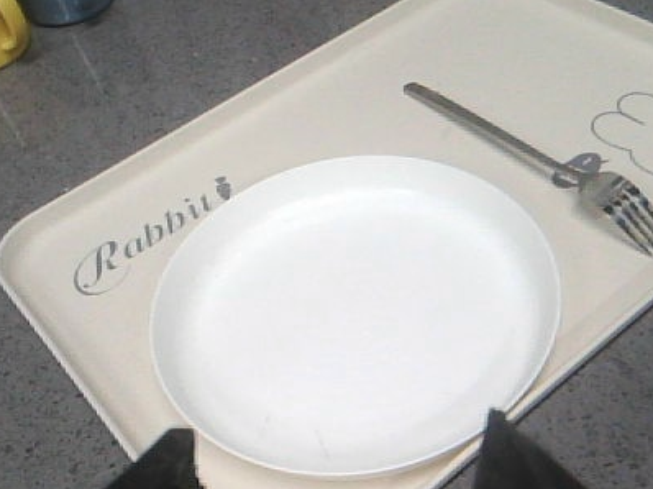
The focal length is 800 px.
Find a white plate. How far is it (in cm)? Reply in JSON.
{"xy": [343, 322], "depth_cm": 37.2}
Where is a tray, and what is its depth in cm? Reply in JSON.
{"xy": [584, 79], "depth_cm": 46.6}
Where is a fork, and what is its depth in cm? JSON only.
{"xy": [606, 191], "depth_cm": 38.4}
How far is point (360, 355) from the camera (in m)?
0.359
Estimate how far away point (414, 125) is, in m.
0.461
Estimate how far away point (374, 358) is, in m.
0.357
